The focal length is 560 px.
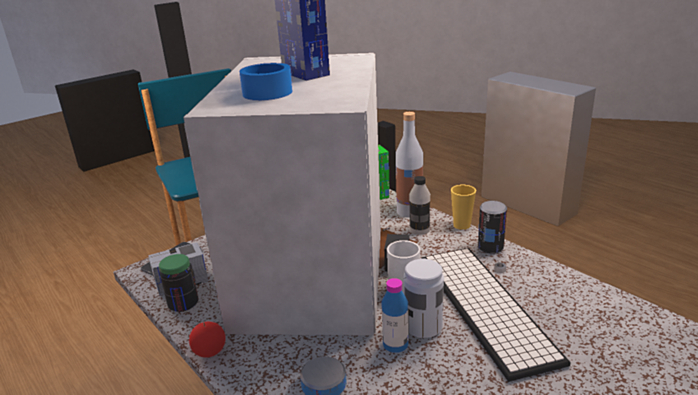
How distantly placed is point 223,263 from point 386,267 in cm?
42.9

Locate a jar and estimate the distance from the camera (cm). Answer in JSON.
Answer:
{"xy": [178, 282], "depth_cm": 124.8}

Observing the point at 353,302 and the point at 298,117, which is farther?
the point at 353,302

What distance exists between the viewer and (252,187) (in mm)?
1044

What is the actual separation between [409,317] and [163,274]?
548mm

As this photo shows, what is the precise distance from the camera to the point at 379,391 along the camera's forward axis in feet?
3.422

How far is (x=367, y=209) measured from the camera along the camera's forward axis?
1047mm

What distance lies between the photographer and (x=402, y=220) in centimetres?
161.3

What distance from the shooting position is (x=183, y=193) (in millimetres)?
2356

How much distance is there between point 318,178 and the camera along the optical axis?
40.37 inches

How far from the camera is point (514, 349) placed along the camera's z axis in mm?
1102

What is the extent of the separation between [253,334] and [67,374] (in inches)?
49.98

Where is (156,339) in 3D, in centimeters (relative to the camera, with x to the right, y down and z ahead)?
(-76.3, 56.3, 223.7)

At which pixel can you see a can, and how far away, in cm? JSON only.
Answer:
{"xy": [491, 226], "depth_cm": 139.7}

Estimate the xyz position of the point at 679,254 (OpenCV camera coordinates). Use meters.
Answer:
(1.508, 0.261, 2.572)

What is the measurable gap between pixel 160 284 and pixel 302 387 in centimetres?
48.9

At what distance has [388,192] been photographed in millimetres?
1737

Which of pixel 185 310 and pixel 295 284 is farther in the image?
pixel 185 310
